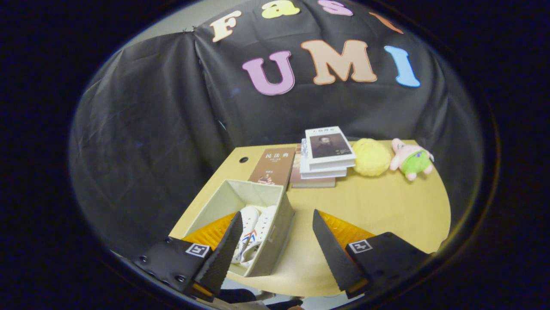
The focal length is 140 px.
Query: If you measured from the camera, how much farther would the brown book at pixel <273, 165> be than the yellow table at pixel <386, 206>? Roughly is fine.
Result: 282 mm
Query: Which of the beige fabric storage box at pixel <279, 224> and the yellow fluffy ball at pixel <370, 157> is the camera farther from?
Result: The yellow fluffy ball
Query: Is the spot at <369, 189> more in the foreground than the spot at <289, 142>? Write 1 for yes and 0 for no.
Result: 1
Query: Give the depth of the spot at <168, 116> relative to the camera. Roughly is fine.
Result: 609 mm
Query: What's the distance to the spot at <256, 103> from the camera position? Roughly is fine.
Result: 856 mm
